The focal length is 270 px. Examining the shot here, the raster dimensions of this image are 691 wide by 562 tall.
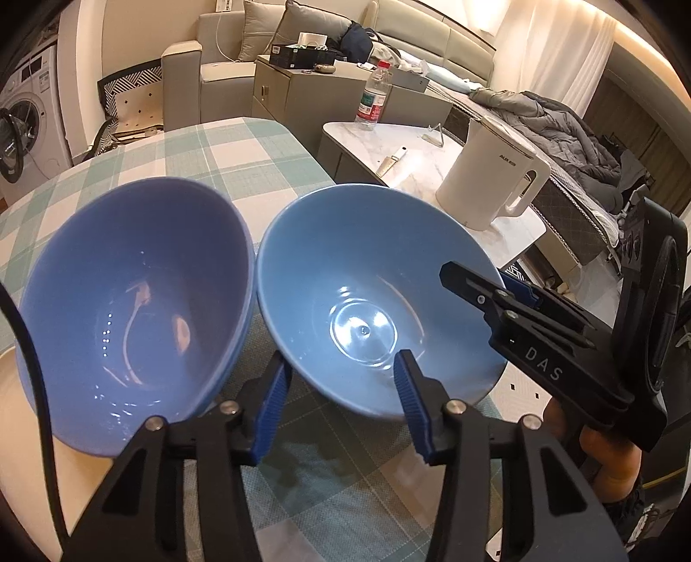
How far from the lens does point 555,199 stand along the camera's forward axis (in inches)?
36.90

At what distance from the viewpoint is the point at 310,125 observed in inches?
28.13

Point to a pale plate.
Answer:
(65, 476)

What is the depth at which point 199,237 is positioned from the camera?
15.3 cm

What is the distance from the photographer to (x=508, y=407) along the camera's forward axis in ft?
2.22

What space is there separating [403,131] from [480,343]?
853 millimetres

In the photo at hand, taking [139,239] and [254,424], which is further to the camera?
[139,239]

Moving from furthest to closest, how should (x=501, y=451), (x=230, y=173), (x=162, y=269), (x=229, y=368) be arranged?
1. (x=230, y=173)
2. (x=162, y=269)
3. (x=229, y=368)
4. (x=501, y=451)

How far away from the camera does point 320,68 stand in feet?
1.92

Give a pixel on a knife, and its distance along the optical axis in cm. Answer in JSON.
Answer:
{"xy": [391, 160], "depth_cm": 59.5}

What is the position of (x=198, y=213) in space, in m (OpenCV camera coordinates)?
(-0.093, -0.047, 0.146)

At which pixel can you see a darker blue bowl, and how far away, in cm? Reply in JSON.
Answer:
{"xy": [130, 294], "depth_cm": 15.5}

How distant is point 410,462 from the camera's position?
0.17 m

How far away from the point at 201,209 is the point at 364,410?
0.480 ft

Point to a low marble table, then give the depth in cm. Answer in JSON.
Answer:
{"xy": [432, 147], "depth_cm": 76.6}

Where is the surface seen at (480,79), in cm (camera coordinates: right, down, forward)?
(162.1, -244.5, 208.1)

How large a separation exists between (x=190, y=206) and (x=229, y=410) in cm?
13.2

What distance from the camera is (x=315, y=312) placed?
18.3 cm

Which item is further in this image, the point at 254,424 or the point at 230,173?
the point at 230,173

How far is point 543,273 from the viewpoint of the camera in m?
1.14

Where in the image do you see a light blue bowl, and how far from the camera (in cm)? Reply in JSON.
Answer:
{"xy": [367, 281], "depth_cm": 21.6}

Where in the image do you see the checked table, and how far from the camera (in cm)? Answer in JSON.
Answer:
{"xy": [216, 151], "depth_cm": 32.6}

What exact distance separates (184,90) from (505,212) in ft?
4.42
